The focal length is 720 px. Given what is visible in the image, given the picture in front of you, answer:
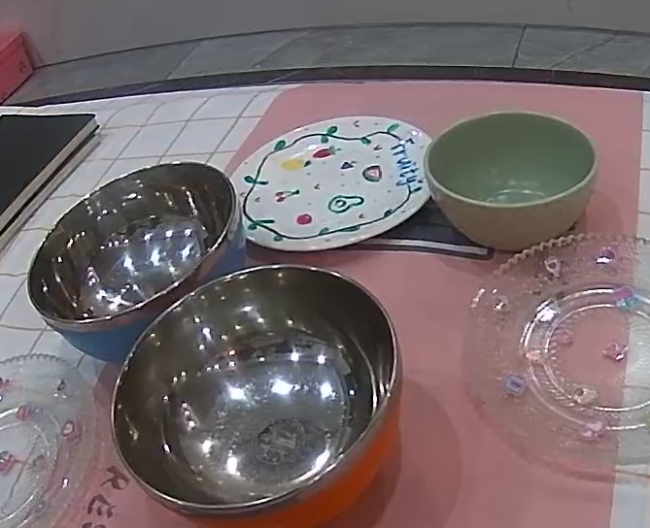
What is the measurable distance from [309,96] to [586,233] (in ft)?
0.903

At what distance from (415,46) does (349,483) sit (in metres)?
1.320

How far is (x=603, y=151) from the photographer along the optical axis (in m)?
0.462

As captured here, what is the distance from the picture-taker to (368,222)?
43.7 cm

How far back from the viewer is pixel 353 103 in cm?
57.3

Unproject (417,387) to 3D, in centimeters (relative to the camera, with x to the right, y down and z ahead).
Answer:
(4.5, 6.1, 35.3)

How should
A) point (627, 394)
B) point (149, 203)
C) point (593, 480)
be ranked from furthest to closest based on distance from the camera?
point (149, 203) → point (627, 394) → point (593, 480)

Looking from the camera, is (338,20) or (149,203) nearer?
(149,203)

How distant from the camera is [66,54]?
6.120 feet

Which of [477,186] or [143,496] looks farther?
[477,186]

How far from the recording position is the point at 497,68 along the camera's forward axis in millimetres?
1336

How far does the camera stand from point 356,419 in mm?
309

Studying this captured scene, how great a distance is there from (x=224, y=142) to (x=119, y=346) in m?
0.246

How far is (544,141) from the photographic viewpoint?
41.2 cm

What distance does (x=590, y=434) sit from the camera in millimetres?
311

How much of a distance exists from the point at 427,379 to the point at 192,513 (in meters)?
0.142

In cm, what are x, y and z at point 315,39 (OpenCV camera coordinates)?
(-3.7, -50.6, 158.6)

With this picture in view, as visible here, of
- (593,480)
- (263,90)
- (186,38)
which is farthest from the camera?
(186,38)

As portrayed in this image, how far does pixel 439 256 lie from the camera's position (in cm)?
41.6

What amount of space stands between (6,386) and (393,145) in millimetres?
298

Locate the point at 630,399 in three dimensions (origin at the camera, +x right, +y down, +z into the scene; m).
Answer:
(0.144, 0.061, 0.319)

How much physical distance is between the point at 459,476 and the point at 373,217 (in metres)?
0.181

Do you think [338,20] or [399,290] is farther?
[338,20]
